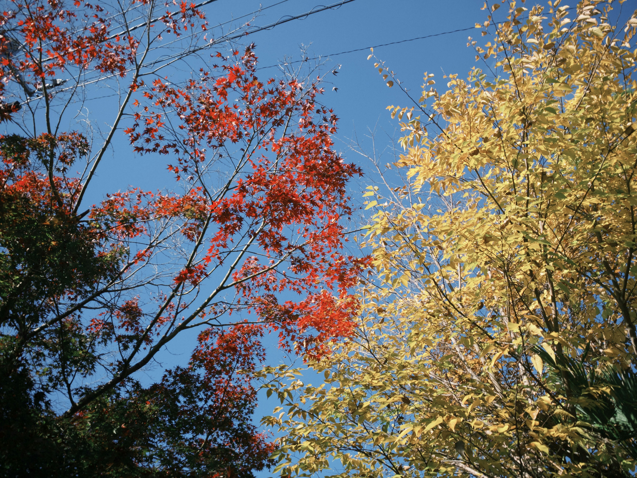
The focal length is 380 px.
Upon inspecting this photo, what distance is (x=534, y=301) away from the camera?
4074 mm

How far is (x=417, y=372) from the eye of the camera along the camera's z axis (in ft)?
12.2

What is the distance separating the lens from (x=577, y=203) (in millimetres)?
3471

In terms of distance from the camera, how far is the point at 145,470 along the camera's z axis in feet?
14.3

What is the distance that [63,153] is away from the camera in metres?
6.32

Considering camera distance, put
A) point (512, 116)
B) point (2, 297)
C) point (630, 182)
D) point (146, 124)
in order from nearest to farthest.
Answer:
point (512, 116), point (630, 182), point (2, 297), point (146, 124)

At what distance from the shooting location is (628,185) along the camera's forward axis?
9.95 ft

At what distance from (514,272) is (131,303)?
6451 millimetres

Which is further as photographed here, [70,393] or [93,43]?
[93,43]

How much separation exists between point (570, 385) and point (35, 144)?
739 centimetres

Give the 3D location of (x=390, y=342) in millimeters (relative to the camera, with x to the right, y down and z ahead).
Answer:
(1130, 1620, 6035)

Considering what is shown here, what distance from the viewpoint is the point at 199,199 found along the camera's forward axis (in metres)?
6.88

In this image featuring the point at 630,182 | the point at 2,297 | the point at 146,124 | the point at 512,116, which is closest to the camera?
the point at 512,116

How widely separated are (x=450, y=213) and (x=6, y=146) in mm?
6166

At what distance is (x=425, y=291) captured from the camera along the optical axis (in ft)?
15.8

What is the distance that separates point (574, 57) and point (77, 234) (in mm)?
6309

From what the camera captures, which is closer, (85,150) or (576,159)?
(576,159)

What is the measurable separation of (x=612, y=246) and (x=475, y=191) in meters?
1.95

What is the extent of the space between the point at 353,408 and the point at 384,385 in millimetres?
398

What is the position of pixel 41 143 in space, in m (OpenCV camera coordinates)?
(-4.22, -1.45, 5.85)

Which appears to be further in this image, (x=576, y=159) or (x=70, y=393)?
(x=70, y=393)

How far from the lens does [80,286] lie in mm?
5695

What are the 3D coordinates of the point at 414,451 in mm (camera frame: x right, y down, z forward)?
(904, 1997, 3611)
